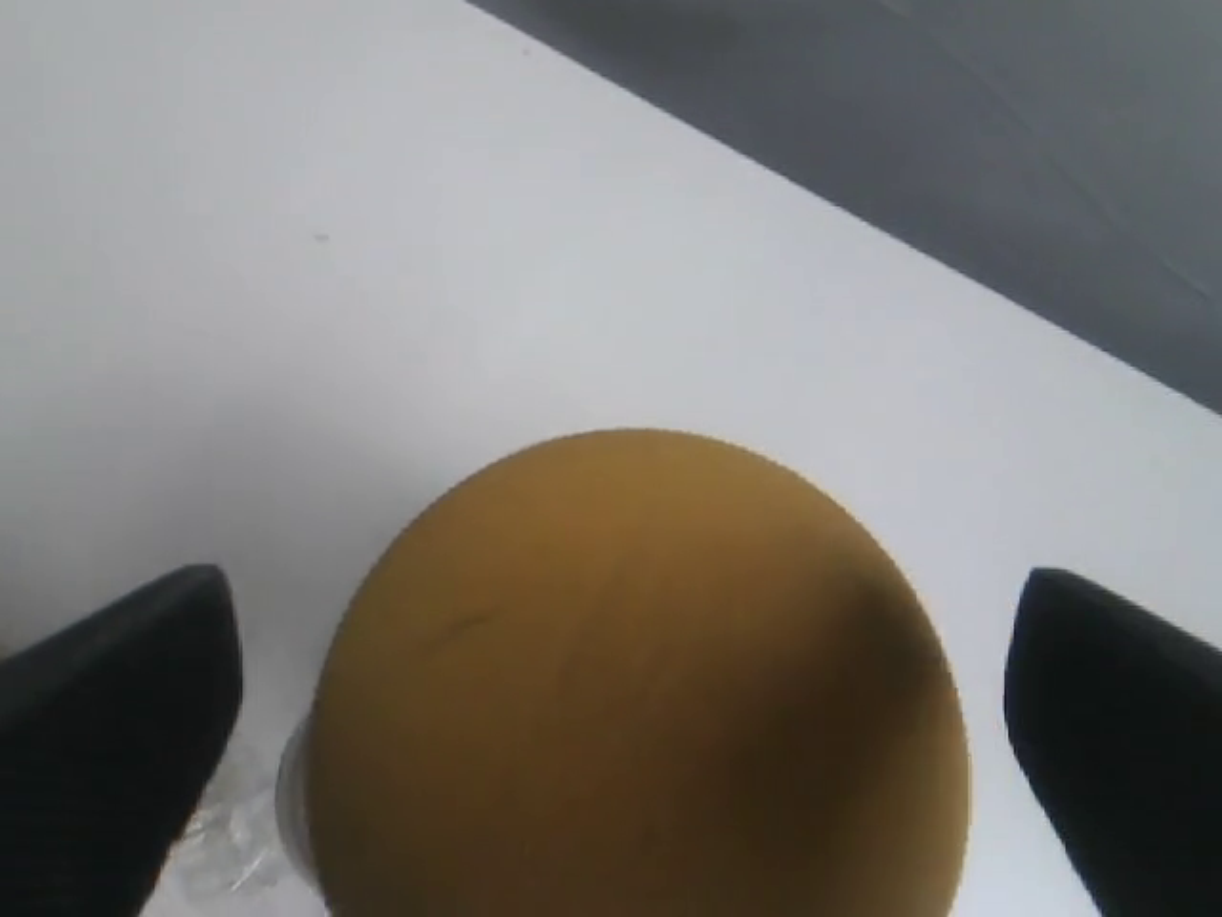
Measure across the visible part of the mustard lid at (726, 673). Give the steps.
Physical size ≈ 9.1 cm
Opposite edges: (323, 673), (949, 673)
Apparent size = 949 − 323 = 626 px
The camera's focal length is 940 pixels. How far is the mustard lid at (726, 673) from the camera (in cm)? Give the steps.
Depth = focal length × physical size / apparent size = 940 × 9.1 / 626 = 13.7 cm
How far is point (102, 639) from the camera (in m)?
0.081
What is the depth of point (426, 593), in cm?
13.8
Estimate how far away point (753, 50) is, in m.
0.504
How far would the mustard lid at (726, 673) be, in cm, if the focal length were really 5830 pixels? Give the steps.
Depth = focal length × physical size / apparent size = 5830 × 9.1 / 626 = 84.7 cm
